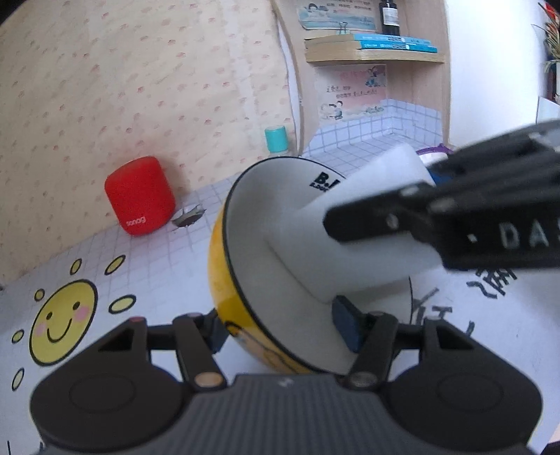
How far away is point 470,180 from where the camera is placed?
0.063 m

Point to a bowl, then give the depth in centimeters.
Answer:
(259, 245), 13.2 centimeters

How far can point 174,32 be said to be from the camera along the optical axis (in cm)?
21.9

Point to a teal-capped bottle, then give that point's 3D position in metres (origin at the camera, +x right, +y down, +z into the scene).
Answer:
[277,139], at (-0.011, -0.132, 0.321)

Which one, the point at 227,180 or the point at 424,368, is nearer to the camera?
the point at 424,368

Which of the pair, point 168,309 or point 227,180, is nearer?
point 168,309

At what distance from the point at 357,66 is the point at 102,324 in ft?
1.526

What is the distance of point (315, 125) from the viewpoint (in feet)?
1.176

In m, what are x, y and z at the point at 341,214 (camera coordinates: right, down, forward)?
(0.025, -0.012, 0.116)

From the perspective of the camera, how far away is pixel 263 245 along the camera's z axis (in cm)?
13.5

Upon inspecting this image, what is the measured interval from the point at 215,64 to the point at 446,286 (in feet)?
1.148

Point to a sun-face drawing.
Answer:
(62, 321)

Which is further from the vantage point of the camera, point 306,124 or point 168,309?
point 306,124

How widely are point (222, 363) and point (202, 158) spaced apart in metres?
0.282

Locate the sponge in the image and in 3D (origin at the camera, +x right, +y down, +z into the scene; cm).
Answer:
(367, 262), at (4.0, 1.0, 12.2)

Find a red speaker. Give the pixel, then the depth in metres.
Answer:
(140,196), 0.262 metres

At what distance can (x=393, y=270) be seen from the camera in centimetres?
11.6

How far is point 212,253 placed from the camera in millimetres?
95

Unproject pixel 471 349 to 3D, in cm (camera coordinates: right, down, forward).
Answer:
(6.0, 3.5, 6.2)

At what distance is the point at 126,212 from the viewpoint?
0.859 feet

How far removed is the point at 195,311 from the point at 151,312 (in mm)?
44

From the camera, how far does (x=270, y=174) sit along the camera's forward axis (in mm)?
128
